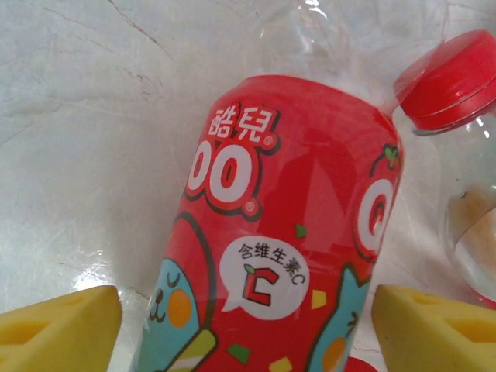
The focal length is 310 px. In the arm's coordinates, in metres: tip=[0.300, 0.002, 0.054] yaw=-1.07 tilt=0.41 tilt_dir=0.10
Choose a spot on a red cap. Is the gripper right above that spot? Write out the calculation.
Red cap: at (453, 77)
Where the gripper would land: (246, 302)
Error right in the picture ≈ 0.060 m
Error up in the picture ≈ 0.066 m
Picture right, in the arm's axes = (cos(yaw), sin(yaw)) = (cos(-1.07), sin(-1.07)) = (0.480, -0.877)
Picture up, in the arm's axes = (-sin(yaw), cos(yaw)) = (0.877, 0.480)
Move = error right × picture right + error up × picture up = 0.060 × (0.480, -0.877) + 0.066 × (0.877, 0.480) = (0.087, -0.021) m
Goal = tip + move = (0.300, 0.002) + (0.087, -0.021) = (0.387, -0.019) m
Distance to move = √(0.087² + (-0.021)²) = 0.089 m
Lined up (within 0.02 m)? 0.089 ≥ 0.02, so no
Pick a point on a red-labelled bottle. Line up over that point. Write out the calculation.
Red-labelled bottle: at (279, 232)
Where the gripper would land: (246, 302)
Error right in the picture ≈ 0.004 m
Error up in the picture ≈ 0.026 m
Picture right, in the arm's axes = (cos(yaw), sin(yaw)) = (cos(-1.07), sin(-1.07)) = (0.480, -0.877)
Picture up, in the arm's axes = (-sin(yaw), cos(yaw)) = (0.877, 0.480)
Move = error right × picture right + error up × picture up = 0.004 × (0.480, -0.877) + 0.026 × (0.877, 0.480) = (0.025, 0.009) m
Goal = tip + move = (0.300, 0.002) + (0.025, 0.009) = (0.325, 0.011) m
Distance to move = √(0.025² + 0.009²) = 0.027 m
Lined up already (within 0.02 m)? 0.027 ≥ 0.02, so no
